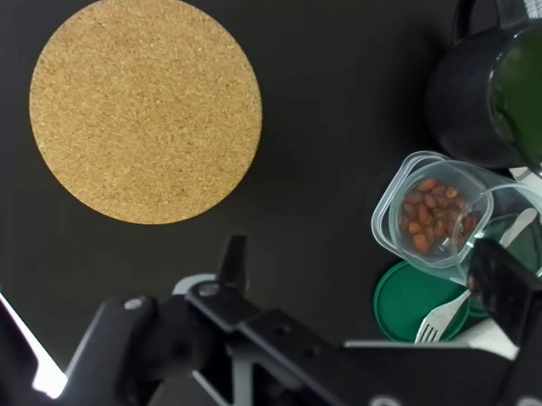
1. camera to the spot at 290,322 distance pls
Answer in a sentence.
The spot at 290,322 sits about 3.7 inches away.
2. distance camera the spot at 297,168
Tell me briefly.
Approximately 14.4 inches.
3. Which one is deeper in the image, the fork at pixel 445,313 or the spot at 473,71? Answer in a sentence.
The fork at pixel 445,313 is farther.
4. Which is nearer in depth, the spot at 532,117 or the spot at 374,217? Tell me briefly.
Going with the spot at 532,117.
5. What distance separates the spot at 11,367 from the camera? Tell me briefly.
About 15.0 inches from the camera.
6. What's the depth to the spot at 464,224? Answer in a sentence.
The camera is 13.9 inches from the spot at 464,224.
